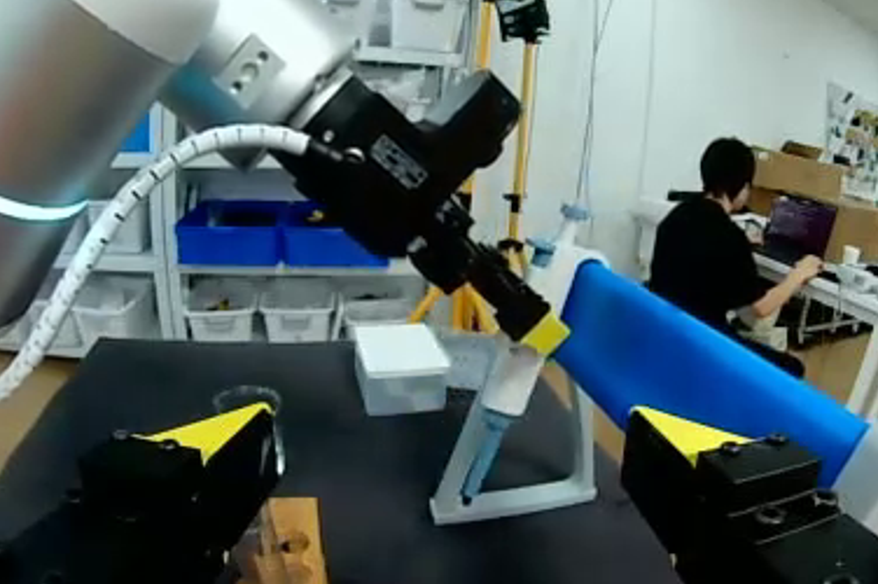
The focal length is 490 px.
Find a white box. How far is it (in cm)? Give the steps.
Position in the image: (400, 358)
Edges: (356, 370), (447, 370)
Size in pixels = 447 - 356 = 91 px
Physical size ≈ 10.9 cm
Depth = focal length · physical size / size in pixels = 490 · 10.9 / 91 = 58.7 cm
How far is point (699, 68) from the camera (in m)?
2.713
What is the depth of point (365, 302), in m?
2.164
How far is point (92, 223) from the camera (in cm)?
164.1
